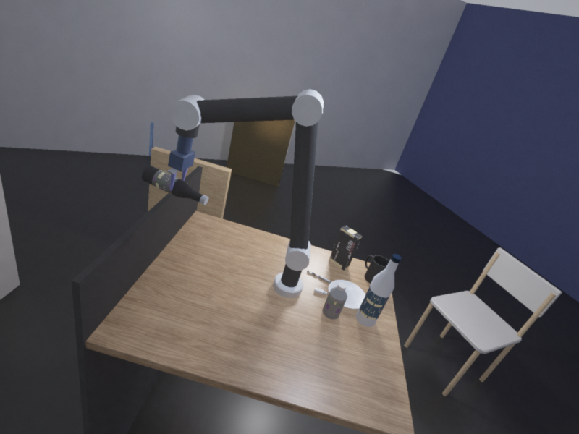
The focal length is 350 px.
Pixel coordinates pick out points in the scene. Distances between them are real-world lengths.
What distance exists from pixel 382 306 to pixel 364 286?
24.7cm

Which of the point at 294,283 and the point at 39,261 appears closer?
the point at 294,283

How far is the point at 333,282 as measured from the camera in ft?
4.695

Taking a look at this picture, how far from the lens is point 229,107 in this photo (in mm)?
1017

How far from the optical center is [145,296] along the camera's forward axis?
1153 mm

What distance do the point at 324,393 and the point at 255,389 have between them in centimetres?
20.2

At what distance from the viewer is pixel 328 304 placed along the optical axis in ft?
4.129

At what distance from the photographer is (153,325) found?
106.4 centimetres

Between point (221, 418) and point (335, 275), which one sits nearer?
point (335, 275)

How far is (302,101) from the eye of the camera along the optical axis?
3.189 feet

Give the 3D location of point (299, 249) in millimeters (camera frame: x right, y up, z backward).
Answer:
(37, -112, -1223)

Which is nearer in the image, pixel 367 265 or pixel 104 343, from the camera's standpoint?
pixel 104 343

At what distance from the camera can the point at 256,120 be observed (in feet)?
3.412

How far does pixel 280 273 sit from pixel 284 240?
0.287 m

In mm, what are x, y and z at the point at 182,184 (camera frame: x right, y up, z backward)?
(-358, 110, -1175)

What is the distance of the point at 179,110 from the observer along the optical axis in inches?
40.14

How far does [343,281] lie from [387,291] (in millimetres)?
276
